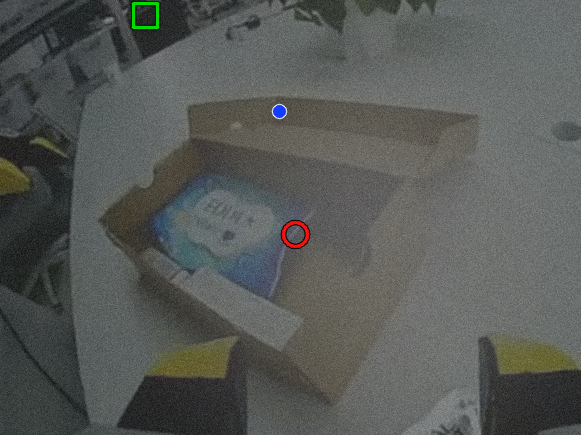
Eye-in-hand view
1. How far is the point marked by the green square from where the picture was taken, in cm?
244.6 cm
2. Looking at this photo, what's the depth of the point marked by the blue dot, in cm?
54.4 cm
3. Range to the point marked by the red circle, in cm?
36.1 cm
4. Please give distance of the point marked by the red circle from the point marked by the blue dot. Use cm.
24.9 cm
